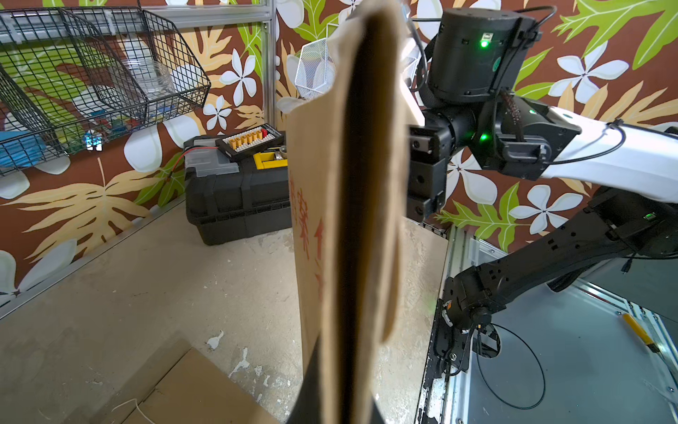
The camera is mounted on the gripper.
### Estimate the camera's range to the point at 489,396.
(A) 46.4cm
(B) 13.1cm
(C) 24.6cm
(A)

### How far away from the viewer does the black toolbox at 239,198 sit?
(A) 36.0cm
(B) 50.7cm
(B)

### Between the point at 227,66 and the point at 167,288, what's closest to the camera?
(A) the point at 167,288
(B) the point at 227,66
(A)

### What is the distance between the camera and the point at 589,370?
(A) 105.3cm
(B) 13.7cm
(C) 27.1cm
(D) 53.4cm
(D)

